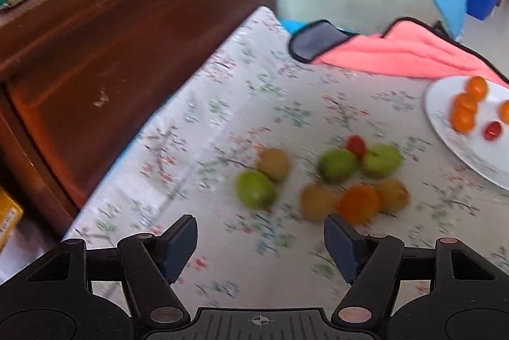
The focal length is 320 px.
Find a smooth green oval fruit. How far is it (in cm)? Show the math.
Pixel: (255, 188)
Edges: (235, 189), (276, 189)
Span in pixels = 276 - 235 = 41 px
Physical span ~ 3.1 cm
Depth = focal length * physical span / span in pixels = 320 * 3.1 / 41 = 24.2 cm
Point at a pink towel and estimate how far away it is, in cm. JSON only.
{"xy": [410, 50], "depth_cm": 38.9}
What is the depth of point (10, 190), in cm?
30.0
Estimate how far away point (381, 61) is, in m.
0.39
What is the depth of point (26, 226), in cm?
33.0
